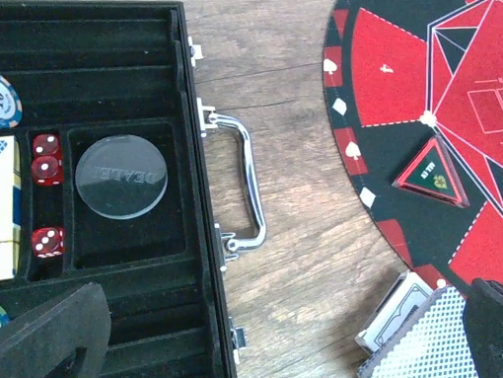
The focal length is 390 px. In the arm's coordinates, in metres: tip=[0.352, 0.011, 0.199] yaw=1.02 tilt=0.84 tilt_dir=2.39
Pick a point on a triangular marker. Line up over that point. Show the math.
Triangular marker: at (430, 176)
Where the gripper would land: (231, 314)
Offset right in the picture ≈ 0.169 m
Offset up in the picture ≈ 0.112 m
Picture right, in the arm's axes = (cos(yaw), sin(yaw)) = (cos(1.02), sin(1.02)) = (0.523, 0.852)
Picture up, in the arm's axes = (-sin(yaw), cos(yaw)) = (-0.852, 0.523)
Move = offset right · picture right + offset up · picture up = 0.169 · (0.523, 0.852) + 0.112 · (-0.852, 0.523) = (-0.007, 0.203) m
Target = tip + move = (0.352, 0.011) + (-0.007, 0.203) = (0.345, 0.214) m
Length of the move = √((-0.007)² + 0.203²) = 0.203 m
Lined up already (within 0.02 m)? 0.203 ≥ 0.02, so no
